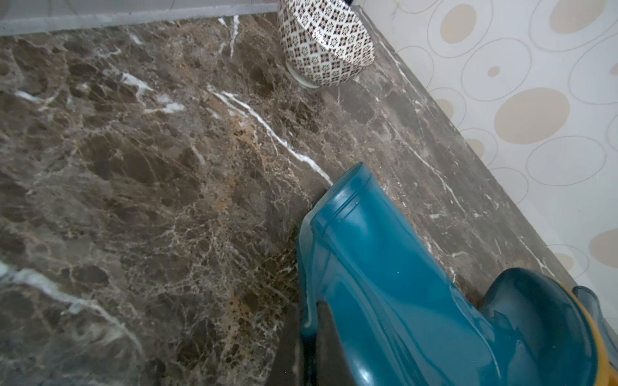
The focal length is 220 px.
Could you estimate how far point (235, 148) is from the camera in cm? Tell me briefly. That's 18.2 cm.
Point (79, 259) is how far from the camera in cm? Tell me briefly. About 11.2 cm from the camera.
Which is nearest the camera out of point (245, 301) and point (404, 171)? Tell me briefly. It's point (245, 301).
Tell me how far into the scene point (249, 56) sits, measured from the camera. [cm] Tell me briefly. Roughly 23.3 cm.
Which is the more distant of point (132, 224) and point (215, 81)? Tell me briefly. I think point (215, 81).
